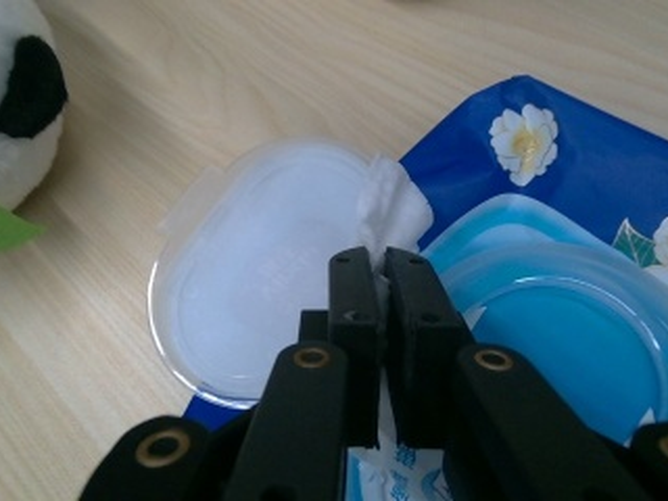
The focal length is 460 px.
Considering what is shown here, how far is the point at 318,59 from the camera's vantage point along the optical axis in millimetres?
216

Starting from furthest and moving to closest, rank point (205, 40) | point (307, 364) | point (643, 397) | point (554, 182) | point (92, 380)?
point (205, 40) > point (92, 380) > point (554, 182) > point (643, 397) > point (307, 364)

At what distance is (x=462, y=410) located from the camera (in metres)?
0.067

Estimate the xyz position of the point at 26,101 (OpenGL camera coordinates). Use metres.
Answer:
(-0.110, 0.053, -0.160)

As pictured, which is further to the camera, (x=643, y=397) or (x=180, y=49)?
(x=180, y=49)

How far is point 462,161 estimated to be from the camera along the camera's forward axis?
5.57 inches

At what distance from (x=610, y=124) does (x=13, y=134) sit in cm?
19.6

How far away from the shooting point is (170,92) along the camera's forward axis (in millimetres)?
220

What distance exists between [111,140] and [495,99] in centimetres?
17.3

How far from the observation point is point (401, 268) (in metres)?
0.094

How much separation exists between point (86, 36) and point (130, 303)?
0.507 ft

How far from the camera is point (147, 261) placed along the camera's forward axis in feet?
0.626

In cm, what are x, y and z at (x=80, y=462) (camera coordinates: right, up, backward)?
(-9.4, -7.9, -16.6)

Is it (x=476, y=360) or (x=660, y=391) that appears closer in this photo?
(x=476, y=360)

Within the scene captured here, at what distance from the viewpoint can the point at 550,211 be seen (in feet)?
0.435

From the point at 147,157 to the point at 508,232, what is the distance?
0.161 m

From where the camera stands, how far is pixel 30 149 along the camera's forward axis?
0.564 feet

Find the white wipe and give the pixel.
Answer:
[393, 209]
